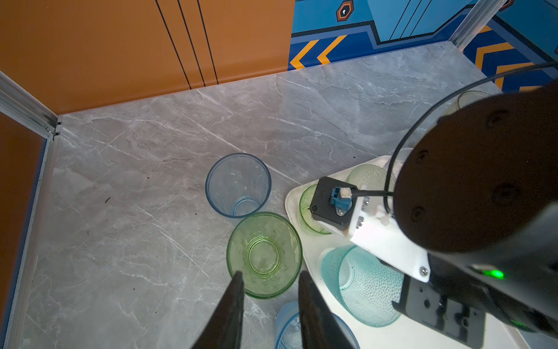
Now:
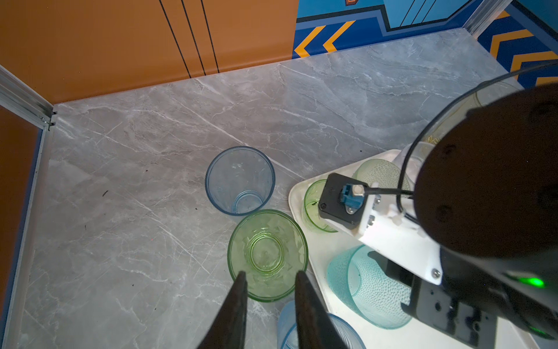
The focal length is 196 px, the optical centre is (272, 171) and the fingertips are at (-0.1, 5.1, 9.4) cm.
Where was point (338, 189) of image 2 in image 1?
[328, 192]
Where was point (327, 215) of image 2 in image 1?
[318, 218]
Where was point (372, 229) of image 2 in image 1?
[362, 230]
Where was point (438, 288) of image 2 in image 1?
[426, 285]
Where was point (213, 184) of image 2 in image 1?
[212, 190]
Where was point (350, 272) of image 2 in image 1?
[342, 272]
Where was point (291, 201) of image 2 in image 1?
[287, 205]
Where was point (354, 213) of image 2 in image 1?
[344, 214]
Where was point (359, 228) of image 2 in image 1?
[348, 229]
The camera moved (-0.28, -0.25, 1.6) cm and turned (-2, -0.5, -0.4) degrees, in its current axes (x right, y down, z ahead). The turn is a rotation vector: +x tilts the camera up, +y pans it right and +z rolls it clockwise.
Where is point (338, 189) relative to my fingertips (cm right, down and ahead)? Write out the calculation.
Same point in image 1: (328, 192)
Lens distortion: small
Without the rotation = (328, 192) rotated by (2, 0.5, 0.4) degrees = (330, 186)
Shift in x = 330 - 338 = -8 px, too small to triangulate
Depth by eye ~ 15.7 cm
Right of the camera = (x - centre x) * depth / focal length = (338 - 272) * 15.7 / 196 = 5.3 cm
Down from the camera = (y - centre y) * depth / focal length = (189 - 171) * 15.7 / 196 = 1.4 cm
From the fingertips = (right, down, depth) - fingertips = (5.3, 1.4, 15.7) - (-0.1, 5.1, 9.4) = (5.4, -3.7, 6.3) cm
Would closing now pinch that exact spot? no
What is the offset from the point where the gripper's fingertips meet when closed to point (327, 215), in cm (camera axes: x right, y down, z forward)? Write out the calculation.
Same point in image 1: (318, 218)
Lens distortion: small
Without the rotation = (318, 218) rotated by (2, 0.5, 0.4) degrees = (319, 211)
Shift in x = 319 - 327 = -8 px, too small to triangulate
Depth by eye ~ 15.4 cm
Right of the camera ~ 4.3 cm
Down from the camera ~ 3.3 cm
From the fingertips = (right, down, depth) - fingertips = (4.3, 3.3, 15.4) - (-0.1, 5.1, 9.4) = (4.4, -1.8, 6.0) cm
Would closing now pinch that exact spot? no
